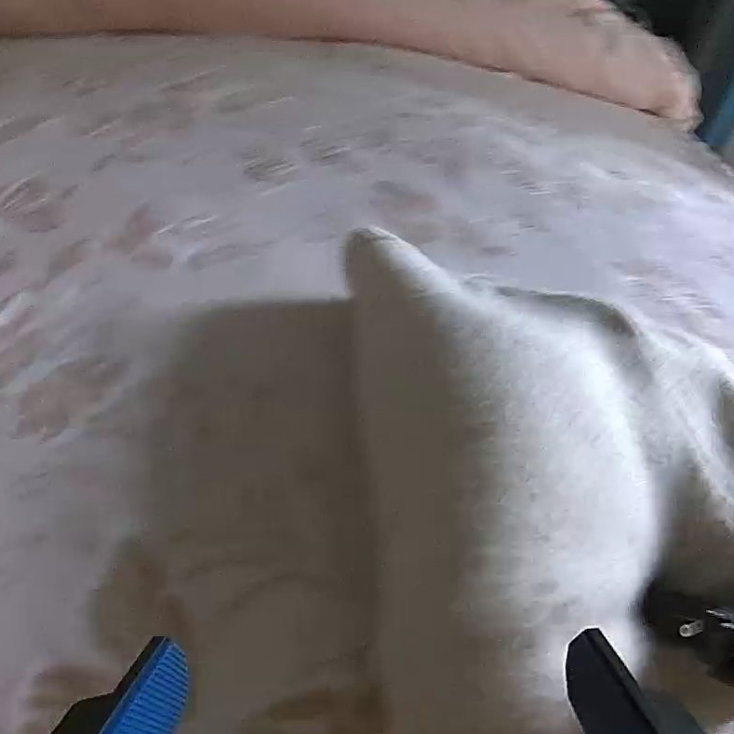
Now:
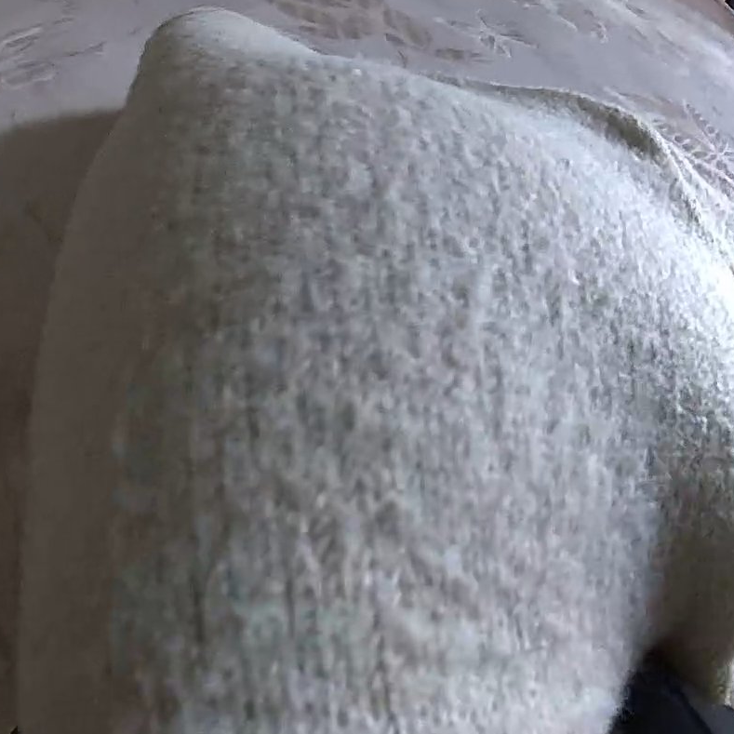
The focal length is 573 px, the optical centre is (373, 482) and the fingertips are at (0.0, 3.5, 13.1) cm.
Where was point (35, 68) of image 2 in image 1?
[231, 252]
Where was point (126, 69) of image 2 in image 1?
[312, 268]
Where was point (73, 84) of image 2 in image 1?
[273, 274]
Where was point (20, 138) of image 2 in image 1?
[249, 308]
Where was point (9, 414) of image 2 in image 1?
[307, 471]
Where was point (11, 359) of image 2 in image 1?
[299, 443]
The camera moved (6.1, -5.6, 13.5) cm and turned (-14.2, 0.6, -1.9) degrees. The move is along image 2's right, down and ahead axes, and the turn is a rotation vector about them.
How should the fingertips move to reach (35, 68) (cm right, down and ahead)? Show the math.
Match in image 1: (231, 252)
Lens distortion: too large to triangulate
Depth ≈ 16.8 cm
Right of the camera ≈ -14.9 cm
Down from the camera ≈ -18.3 cm
Offset = (right, down, depth) - fingertips = (-14.9, -18.3, 16.8) - (0.0, 3.5, 13.1) = (-14.9, -21.8, 3.7) cm
Would the fingertips close on that exact spot? no
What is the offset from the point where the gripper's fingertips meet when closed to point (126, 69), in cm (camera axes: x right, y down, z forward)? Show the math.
Match in image 1: (312, 268)
Lens distortion: too large to triangulate
Depth ≈ 18.0 cm
Right of the camera ≈ -10.6 cm
Down from the camera ≈ -17.7 cm
Offset = (right, down, depth) - fingertips = (-10.6, -17.7, 18.0) - (0.0, 3.5, 13.1) = (-10.6, -21.2, 4.9) cm
Would the fingertips close on that exact spot? no
